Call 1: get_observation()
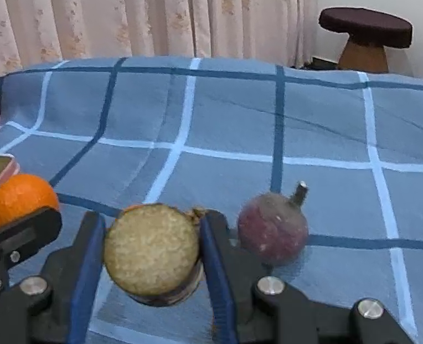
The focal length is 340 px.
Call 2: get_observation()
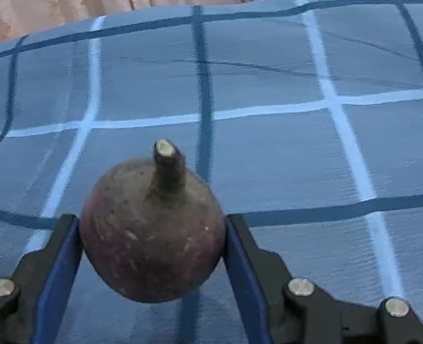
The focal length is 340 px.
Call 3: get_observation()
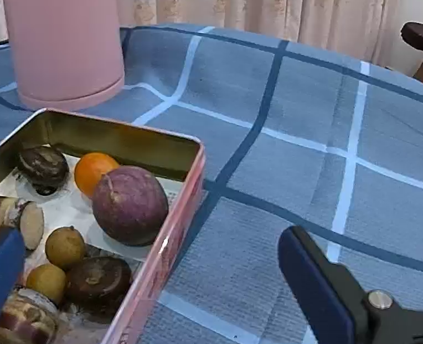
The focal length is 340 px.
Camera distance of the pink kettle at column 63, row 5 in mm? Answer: approximately 281 millimeters
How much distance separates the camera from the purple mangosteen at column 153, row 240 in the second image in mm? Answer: approximately 95 millimeters
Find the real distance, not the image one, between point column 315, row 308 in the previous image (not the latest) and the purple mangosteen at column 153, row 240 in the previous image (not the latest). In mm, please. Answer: approximately 49 millimeters
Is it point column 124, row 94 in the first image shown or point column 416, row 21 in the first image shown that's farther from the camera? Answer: point column 416, row 21 in the first image shown
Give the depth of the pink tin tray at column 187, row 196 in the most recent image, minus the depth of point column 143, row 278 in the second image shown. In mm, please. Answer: 116 millimeters
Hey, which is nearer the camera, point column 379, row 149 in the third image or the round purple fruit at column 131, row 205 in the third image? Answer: the round purple fruit at column 131, row 205 in the third image
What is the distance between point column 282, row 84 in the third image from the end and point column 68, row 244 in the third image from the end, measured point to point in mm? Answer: approximately 279 millimeters
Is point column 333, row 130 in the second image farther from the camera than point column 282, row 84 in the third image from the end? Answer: no
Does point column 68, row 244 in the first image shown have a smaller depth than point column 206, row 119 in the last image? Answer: yes
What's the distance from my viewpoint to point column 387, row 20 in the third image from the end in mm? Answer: approximately 1754 millimeters
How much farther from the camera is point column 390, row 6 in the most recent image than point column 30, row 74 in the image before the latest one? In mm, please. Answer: 1621 millimeters
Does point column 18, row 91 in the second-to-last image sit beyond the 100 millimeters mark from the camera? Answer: yes
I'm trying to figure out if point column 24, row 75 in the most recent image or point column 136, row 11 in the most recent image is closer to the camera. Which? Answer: point column 24, row 75 in the most recent image
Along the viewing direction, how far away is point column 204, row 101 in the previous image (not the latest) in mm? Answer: approximately 282 millimeters
